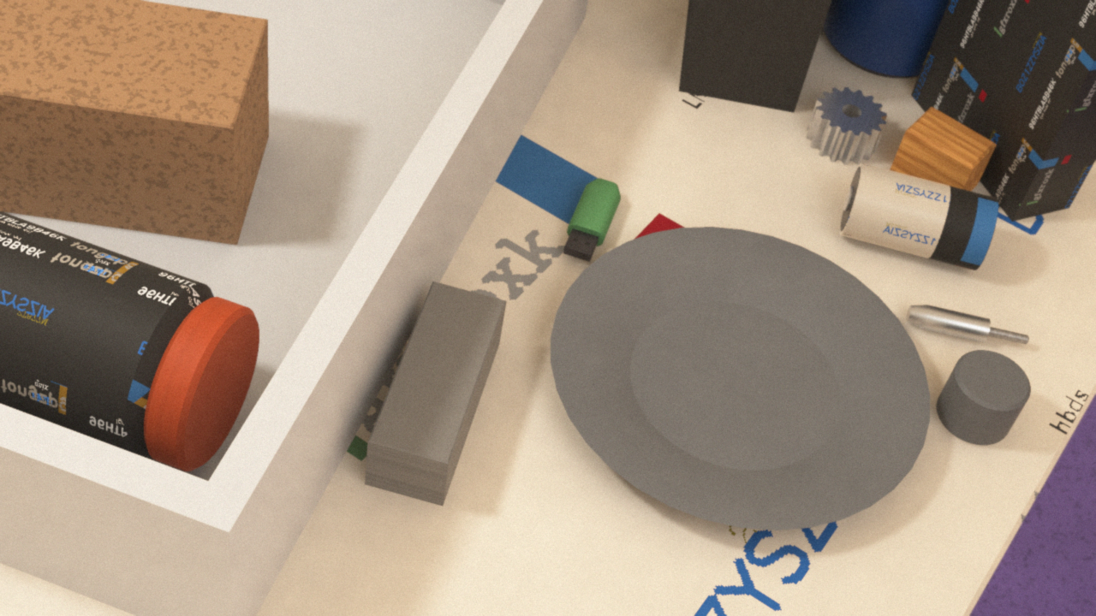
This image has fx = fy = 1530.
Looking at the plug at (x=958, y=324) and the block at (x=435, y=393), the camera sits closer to the block.
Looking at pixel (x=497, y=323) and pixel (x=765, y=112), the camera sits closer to pixel (x=497, y=323).
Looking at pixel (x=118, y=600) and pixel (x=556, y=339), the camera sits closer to pixel (x=118, y=600).
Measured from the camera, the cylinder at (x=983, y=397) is 59 centimetres away.
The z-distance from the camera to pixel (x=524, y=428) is 59 centimetres.
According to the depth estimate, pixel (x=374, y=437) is 54 centimetres from the camera.
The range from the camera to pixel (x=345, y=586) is 53 centimetres.
